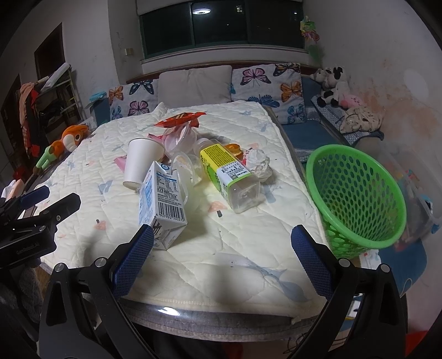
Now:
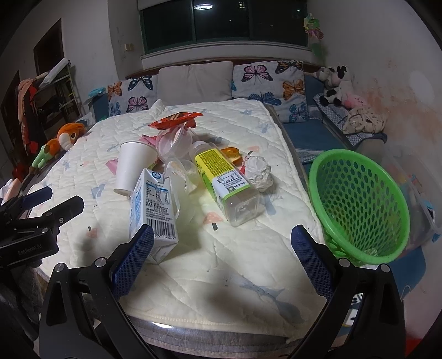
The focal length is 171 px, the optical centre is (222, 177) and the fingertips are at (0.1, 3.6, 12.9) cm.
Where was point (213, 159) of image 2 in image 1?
[216, 152]
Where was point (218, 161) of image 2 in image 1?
[221, 154]
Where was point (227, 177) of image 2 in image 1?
[230, 168]
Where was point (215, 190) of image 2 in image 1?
[220, 179]
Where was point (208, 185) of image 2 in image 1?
[212, 177]
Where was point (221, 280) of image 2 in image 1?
[226, 262]
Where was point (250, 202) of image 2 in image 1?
[251, 188]
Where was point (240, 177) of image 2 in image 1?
[242, 167]
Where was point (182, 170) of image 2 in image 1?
[188, 164]
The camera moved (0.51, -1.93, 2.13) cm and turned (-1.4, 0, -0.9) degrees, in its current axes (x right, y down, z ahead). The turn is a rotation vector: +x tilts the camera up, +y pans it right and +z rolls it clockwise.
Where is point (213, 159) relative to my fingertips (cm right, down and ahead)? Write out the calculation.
Same point in image 1: (216, 152)
Lens distortion: small
Without the rotation = (216, 152) rotated by (1.4, 0, 0.9) degrees = (216, 148)
Disparity in y = 148 - 159 = -11 px
Pixels from centre = 148 - 177 = -29 px
Depth = (focal length * move down - pixels from centre * move ahead) / disparity = (171 * (-1.93) - (-29) * 2.13) / (-11) = (-330.03 - (-61.77)) / (-11) = -268.26 / (-11) = 24.4 cm
Right of the camera: about -1.4 cm
Down from the camera: about -2.7 cm
Offset = (right, down, depth) - fingertips = (-1.4, -2.7, 24.4) - (0.1, 3.6, 12.9) = (-1.5, -6.3, 11.5) cm
Between the fingers? no
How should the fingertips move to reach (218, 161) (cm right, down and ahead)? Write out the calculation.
Same point in image 1: (221, 154)
Lens distortion: small
Without the rotation = (221, 154) rotated by (1.4, 0, 0.9) degrees = (221, 150)
Disparity in y = 150 - 161 = -11 px
Pixels from centre = 150 - 177 = -27 px
Depth = (focal length * move down - pixels from centre * move ahead) / disparity = (171 * (-1.93) - (-27) * 2.13) / (-11) = (-330.03 - (-57.51)) / (-11) = -272.52 / (-11) = 24.8 cm
Right of the camera = (x - centre x) * depth / focal length = (218 - 222) * 24.8 / 171 = -0.6 cm
Down from the camera = (y - centre y) * depth / focal length = (161 - 177) * 24.8 / 171 = -2.3 cm
Offset = (right, down, depth) - fingertips = (-0.6, -2.3, 24.8) - (0.1, 3.6, 12.9) = (-0.7, -5.9, 11.9) cm
Between the fingers? no
